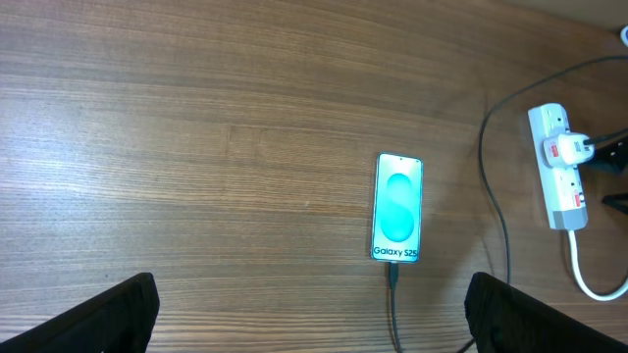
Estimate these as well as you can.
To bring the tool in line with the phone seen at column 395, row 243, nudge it right.
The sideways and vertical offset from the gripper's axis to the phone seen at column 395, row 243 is 109 millimeters right and 197 millimeters down.
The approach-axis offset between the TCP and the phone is 275 millimeters.
